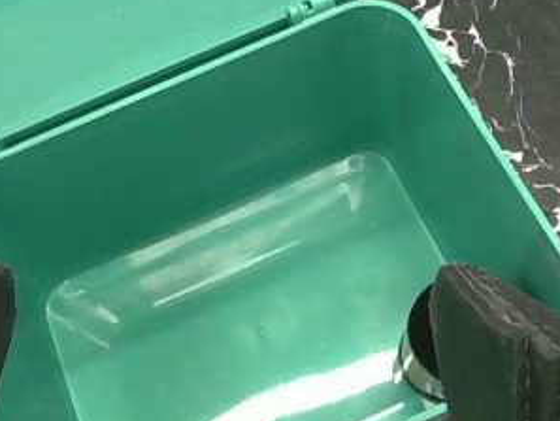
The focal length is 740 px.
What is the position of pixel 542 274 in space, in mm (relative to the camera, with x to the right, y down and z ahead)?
(96, 23, 273)

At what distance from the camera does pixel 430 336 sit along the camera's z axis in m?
0.296

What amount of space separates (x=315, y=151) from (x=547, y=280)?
0.153 metres

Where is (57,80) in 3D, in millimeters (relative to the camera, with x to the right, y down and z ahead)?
(-104, -61, 344)

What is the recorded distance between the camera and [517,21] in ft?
1.418

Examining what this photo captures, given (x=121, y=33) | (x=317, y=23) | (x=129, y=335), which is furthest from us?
(x=129, y=335)

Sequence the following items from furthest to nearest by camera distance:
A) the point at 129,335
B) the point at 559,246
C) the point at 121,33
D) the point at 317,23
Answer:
1. the point at 129,335
2. the point at 121,33
3. the point at 317,23
4. the point at 559,246

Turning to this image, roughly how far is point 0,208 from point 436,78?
0.606 ft

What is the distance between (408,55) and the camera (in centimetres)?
30.5

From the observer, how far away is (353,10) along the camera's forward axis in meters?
0.298

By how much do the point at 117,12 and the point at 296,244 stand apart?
0.148 meters

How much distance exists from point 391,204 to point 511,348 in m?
0.291

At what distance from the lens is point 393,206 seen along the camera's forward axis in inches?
15.52

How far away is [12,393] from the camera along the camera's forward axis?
12.09 inches

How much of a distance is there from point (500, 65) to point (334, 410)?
0.702ft

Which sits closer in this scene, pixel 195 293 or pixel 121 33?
pixel 121 33

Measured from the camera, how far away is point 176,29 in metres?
0.350

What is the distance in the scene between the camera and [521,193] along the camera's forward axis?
10.27 inches

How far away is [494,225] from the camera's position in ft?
0.970

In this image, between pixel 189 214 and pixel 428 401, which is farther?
pixel 189 214

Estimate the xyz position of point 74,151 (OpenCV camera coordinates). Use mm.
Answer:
(-84, -24, 301)

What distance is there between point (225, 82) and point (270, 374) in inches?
5.88

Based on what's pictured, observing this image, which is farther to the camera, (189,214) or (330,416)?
(189,214)
